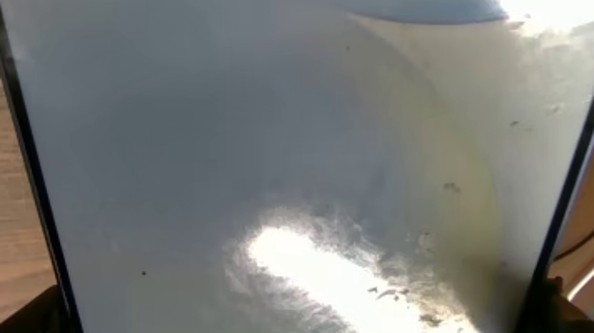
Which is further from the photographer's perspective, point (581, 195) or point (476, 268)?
point (581, 195)

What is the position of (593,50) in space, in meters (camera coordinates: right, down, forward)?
(0.036, -0.014, 0.066)

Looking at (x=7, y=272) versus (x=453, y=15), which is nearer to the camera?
(x=453, y=15)

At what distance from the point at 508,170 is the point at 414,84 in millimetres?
19

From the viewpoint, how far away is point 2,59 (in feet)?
0.21

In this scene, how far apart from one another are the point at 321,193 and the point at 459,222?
20 millimetres

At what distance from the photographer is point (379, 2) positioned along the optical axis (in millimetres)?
62

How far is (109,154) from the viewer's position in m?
0.07

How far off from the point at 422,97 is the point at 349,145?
0.037ft

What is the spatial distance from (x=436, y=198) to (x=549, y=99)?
0.064 ft

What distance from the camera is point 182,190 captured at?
75 mm

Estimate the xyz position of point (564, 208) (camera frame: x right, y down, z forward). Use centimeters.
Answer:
(3.8, 0.6, 7.9)

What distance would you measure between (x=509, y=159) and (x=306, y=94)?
0.03m

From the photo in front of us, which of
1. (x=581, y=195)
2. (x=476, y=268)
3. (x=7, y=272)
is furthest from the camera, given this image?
(x=581, y=195)

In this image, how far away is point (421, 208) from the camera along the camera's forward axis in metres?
0.08

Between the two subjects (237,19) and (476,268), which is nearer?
(237,19)

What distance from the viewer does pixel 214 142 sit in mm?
71

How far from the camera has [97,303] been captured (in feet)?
0.28

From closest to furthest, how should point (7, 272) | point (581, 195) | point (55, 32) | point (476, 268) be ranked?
1. point (55, 32)
2. point (476, 268)
3. point (7, 272)
4. point (581, 195)

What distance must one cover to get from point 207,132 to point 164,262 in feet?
0.08

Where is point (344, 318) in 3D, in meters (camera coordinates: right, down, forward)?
(0.007, 0.024, 0.088)

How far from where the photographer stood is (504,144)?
7.2 centimetres

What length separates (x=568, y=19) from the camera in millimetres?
64
